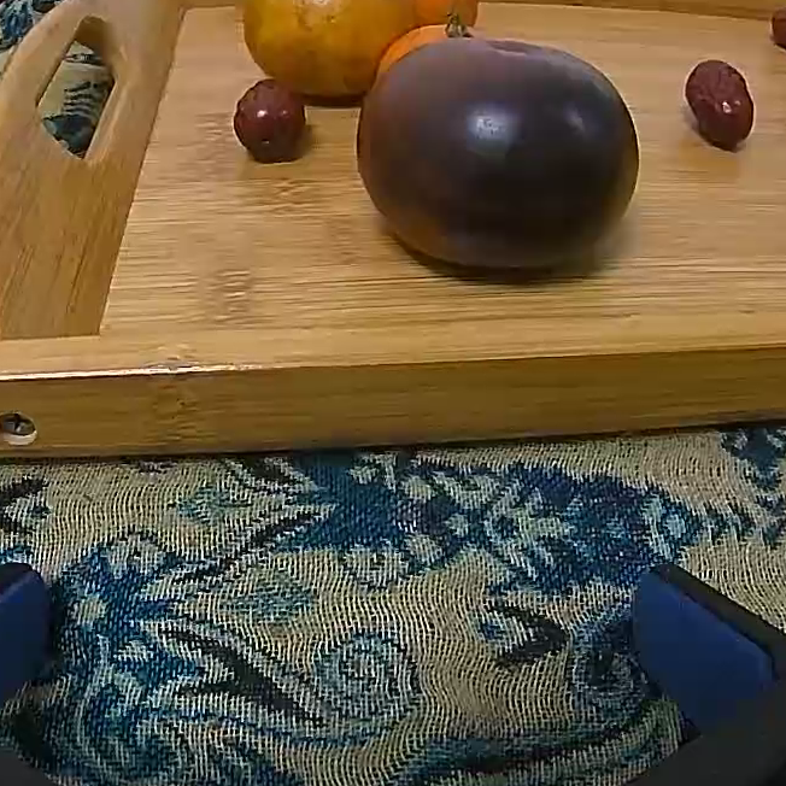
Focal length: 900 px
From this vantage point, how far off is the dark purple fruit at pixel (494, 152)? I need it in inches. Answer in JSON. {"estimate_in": 7.1}
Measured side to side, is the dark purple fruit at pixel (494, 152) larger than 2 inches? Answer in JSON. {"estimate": true}
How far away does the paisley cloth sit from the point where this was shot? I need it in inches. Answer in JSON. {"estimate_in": 5.8}
